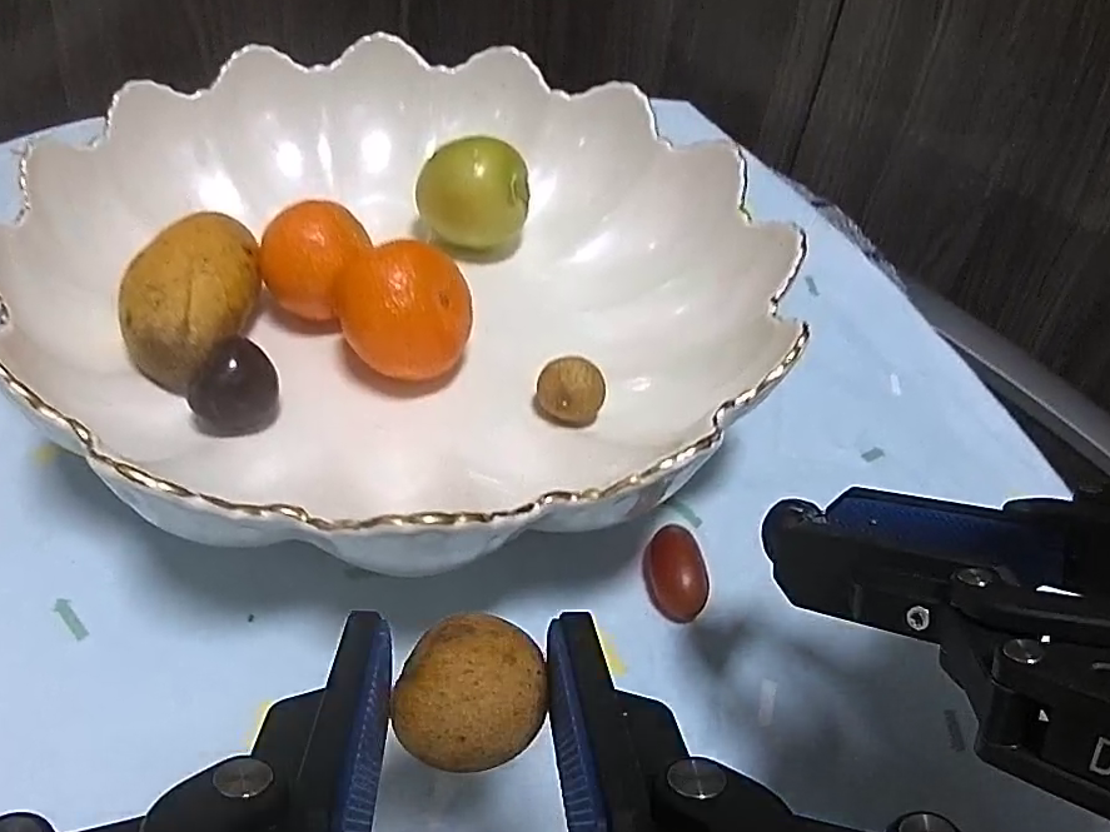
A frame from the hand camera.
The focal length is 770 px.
Would `dist(the red oval fruit located at column 675, row 568) < dist(the tan round fruit located at column 473, row 681)` evaluate to true, with dist measured from the camera?
(A) no
(B) yes
Answer:
A
Which would a lidar pulse from the camera bounce back from sooner: the tan round fruit located at column 473, row 681 or the red oval fruit located at column 675, row 568?
(A) the tan round fruit
(B) the red oval fruit
Answer:
A
To line the green round fruit located at column 473, row 189 up horizontally with the red oval fruit located at column 675, row 568 in the image, which way should it slide, right or left?
(A) left
(B) right
Answer:
B
If someone named the wrong side of the red oval fruit located at column 675, row 568 for the green round fruit located at column 473, row 189 from the camera's view, which side would a correction say: right or left?
(A) left
(B) right
Answer:
A
